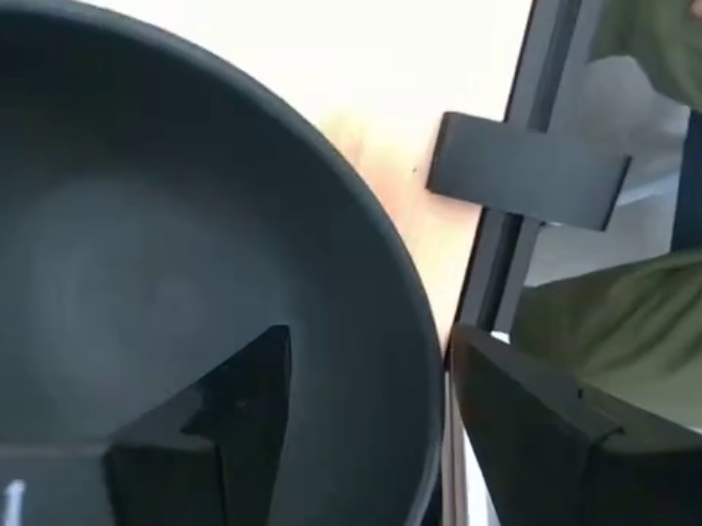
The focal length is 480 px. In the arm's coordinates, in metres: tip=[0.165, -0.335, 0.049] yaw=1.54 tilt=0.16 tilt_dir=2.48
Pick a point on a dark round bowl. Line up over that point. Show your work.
Dark round bowl: at (117, 216)
Going straight down, the gripper lands at: (364, 326)
Offset right in the image ~ -0.073 m
Offset up in the image ~ 0.027 m
Image right, in the arm's axes = (cos(yaw), sin(yaw)) = (cos(1.54), sin(1.54)) = (0.031, 1.000)
Image up, in the arm's axes = (-sin(yaw), cos(yaw)) = (-1.000, 0.031)
Move = offset right * image right + offset up * image up = -0.073 * (0.031, 1.000) + 0.027 * (-1.000, 0.031) = (-0.029, -0.072) m
Target = tip + move = (0.165, -0.335) + (-0.029, -0.072) = (0.136, -0.407) m
Length of the move = sqrt((-0.029)**2 + (-0.072)**2) = 0.078 m
Lined up before moving (within 0.02 m)? 0.078 >= 0.02, so no
